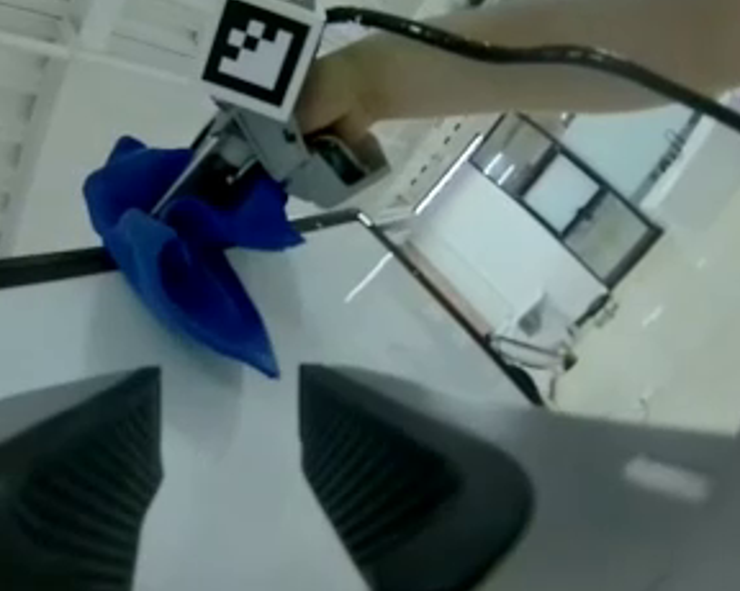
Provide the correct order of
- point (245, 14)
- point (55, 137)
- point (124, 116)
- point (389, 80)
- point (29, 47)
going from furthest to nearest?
point (124, 116), point (55, 137), point (29, 47), point (389, 80), point (245, 14)

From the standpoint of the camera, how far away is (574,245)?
5.148 metres

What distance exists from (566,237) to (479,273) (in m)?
1.206

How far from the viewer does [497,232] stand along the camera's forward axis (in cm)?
525.6

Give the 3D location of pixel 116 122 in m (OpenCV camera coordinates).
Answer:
(-0.940, -0.642, 1.158)

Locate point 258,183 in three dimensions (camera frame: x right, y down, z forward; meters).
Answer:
(-0.072, -0.074, 0.247)

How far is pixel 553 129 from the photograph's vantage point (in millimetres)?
4983

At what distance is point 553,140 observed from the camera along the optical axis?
4.985 metres

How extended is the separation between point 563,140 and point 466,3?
2.932 metres

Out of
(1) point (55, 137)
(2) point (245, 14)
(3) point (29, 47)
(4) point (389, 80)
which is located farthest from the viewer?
(1) point (55, 137)

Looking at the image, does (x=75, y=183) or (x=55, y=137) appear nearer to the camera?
(x=55, y=137)

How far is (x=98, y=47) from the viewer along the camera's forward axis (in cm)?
75.9

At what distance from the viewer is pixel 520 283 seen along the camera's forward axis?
5.244 m

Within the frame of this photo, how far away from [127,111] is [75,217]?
602mm

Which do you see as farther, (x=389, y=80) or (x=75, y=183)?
(x=75, y=183)

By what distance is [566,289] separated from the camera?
5.085 meters

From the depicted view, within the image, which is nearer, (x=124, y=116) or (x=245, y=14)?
(x=245, y=14)

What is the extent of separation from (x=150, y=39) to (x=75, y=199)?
2.611ft

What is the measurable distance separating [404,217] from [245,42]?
4933 mm

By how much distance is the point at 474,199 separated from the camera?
5279 millimetres

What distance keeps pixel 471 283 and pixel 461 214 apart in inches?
35.69

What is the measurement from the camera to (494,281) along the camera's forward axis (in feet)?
17.532

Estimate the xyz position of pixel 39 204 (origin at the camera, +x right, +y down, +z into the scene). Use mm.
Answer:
(-1179, -277, 1046)
